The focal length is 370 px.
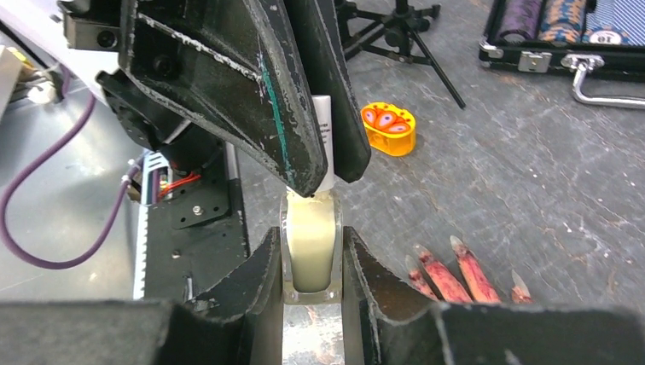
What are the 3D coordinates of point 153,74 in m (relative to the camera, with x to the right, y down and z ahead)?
(-0.060, -0.038, 0.131)

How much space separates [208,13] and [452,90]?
360 mm

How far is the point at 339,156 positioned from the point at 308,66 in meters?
0.031

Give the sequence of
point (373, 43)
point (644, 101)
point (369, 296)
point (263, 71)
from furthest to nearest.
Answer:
point (373, 43)
point (644, 101)
point (263, 71)
point (369, 296)

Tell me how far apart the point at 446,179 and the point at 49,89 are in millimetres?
652

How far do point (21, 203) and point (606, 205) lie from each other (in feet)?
2.274

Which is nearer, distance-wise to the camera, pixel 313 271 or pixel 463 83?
pixel 313 271

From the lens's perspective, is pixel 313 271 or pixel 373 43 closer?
pixel 313 271

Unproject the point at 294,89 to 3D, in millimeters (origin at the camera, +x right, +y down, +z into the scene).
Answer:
(-8, -26, 103)

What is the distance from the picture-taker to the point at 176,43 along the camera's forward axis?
128 millimetres

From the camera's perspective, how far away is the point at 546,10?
0.422 metres

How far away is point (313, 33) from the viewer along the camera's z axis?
118 mm

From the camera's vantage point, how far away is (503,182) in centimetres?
35.8

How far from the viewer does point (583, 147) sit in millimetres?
360

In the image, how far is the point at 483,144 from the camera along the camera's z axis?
1.270 ft

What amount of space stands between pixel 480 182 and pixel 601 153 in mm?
114

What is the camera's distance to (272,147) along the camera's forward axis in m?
0.114

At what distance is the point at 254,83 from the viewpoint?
0.113 meters

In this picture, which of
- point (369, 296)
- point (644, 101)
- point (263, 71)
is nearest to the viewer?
point (369, 296)

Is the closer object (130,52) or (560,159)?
(130,52)

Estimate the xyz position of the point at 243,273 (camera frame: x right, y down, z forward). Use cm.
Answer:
(-2.1, 2.5, 9.9)

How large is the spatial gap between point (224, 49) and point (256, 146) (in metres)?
0.032

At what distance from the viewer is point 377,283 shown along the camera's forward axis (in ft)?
0.290
